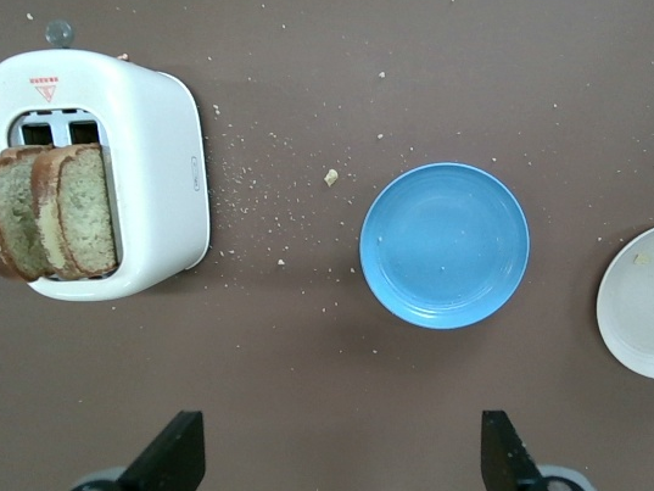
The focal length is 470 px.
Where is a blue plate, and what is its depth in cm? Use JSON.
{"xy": [445, 238], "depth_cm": 56.7}
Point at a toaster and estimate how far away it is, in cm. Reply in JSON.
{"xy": [55, 96], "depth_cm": 39.6}
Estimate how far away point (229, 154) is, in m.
0.560
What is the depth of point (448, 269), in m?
0.574
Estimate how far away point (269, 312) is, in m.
0.595
